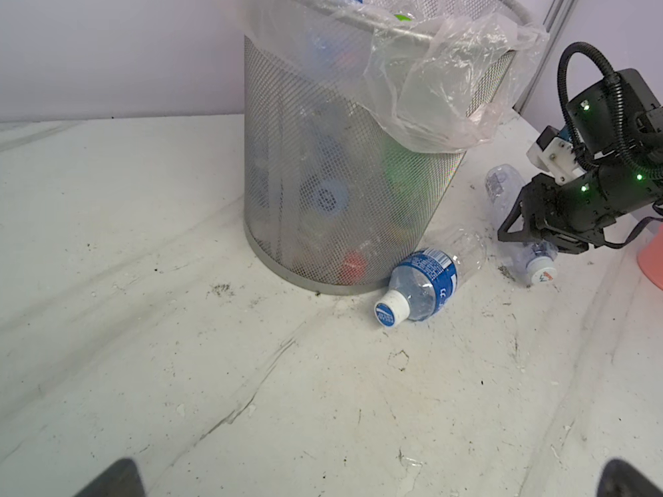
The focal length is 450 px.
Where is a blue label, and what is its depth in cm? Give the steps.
Position in the image: (437, 266)
Edge pixels: (420, 251), (448, 298)
Apparent size = √((448 - 420)² + (298 - 251)²) = 55 px
Actual size ≈ 5.4 cm
Depth = focal length · actual size / apparent size = 450 · 5.4 / 55 = 44.2 cm
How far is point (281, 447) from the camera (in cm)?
37.1
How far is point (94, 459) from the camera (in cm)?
33.2
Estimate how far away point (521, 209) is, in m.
0.563
